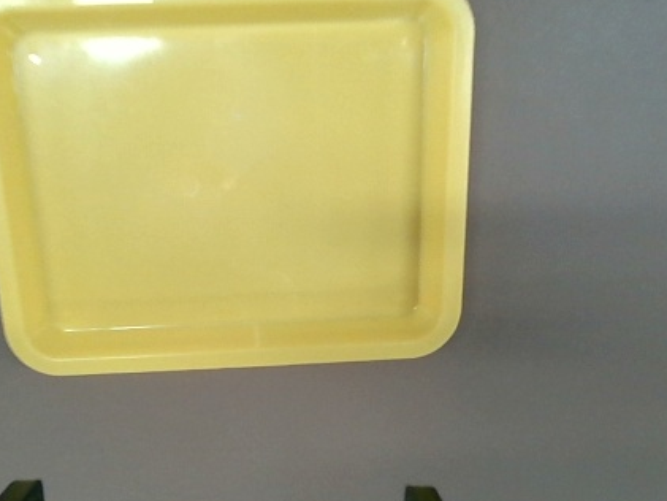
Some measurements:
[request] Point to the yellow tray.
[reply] (222, 192)
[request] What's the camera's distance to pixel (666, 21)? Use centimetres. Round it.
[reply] The depth is 46 cm.
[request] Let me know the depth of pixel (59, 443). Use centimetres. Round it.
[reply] I'd say 47 cm.
